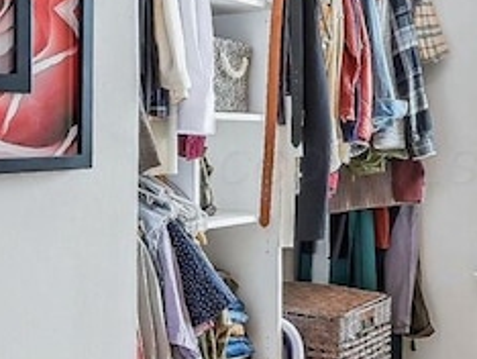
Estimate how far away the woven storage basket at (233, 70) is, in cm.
249.2
